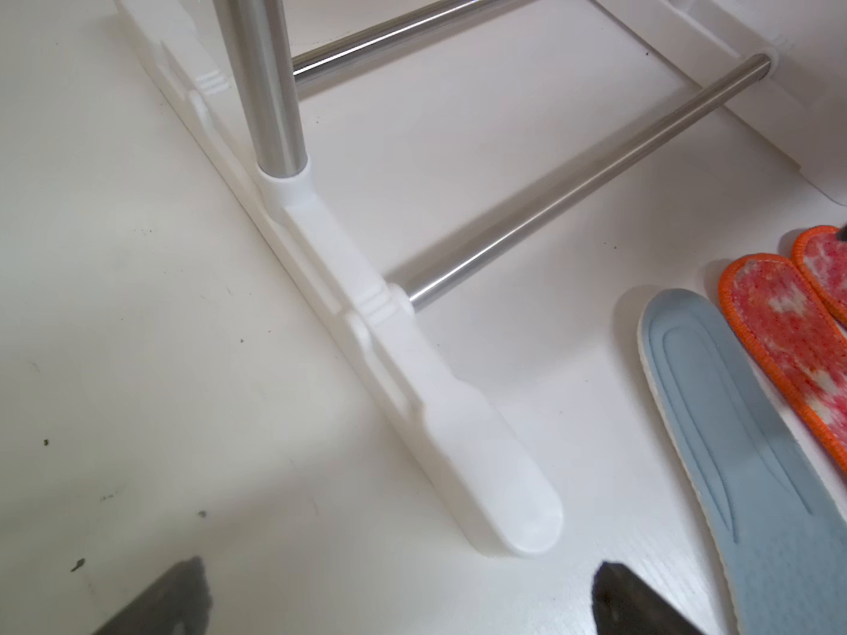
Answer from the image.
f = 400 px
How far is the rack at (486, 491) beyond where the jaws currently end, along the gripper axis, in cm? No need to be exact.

about 5 cm

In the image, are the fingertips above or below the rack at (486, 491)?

below

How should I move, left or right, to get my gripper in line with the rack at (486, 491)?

right

